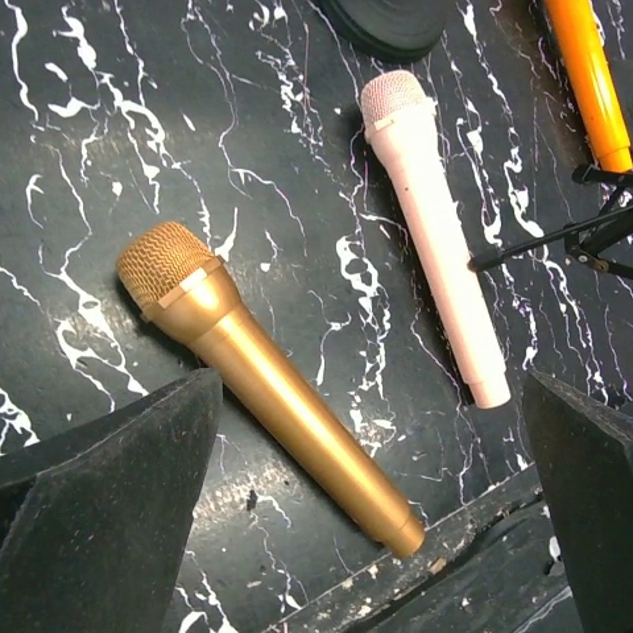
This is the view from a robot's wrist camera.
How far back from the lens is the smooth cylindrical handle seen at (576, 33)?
approx. 17.9in
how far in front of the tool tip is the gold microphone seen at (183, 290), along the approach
approx. 3.4in
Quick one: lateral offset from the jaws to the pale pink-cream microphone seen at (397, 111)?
right by 0.5in
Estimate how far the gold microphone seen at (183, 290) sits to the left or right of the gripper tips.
left by 3.5in
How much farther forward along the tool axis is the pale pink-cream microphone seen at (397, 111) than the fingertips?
approx. 9.2in
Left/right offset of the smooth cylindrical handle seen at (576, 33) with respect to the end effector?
right by 7.0in
